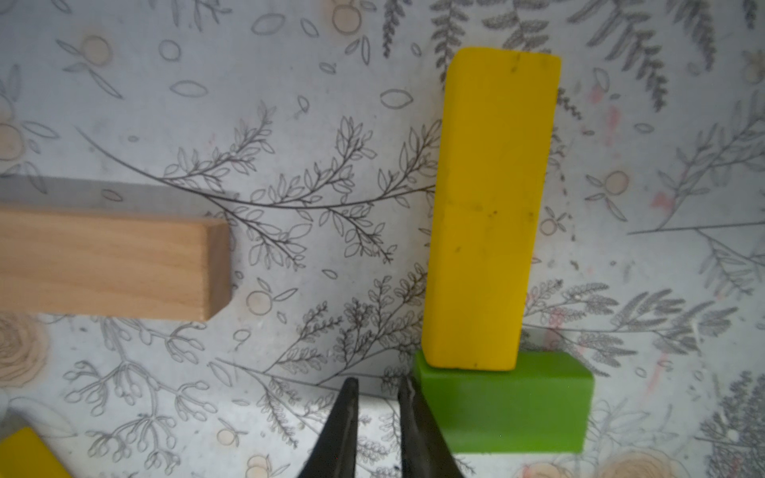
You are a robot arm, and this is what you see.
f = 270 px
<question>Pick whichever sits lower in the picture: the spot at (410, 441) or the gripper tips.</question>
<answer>the spot at (410, 441)</answer>
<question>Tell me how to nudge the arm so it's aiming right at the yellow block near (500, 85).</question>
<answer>right: 3.3 cm and up: 9.0 cm</answer>
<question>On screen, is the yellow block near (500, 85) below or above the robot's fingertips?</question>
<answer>above</answer>
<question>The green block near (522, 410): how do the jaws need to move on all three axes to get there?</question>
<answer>right: 4.8 cm, down: 0.2 cm and back: 0.5 cm</answer>
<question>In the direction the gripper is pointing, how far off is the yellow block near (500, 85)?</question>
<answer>2.2 cm</answer>
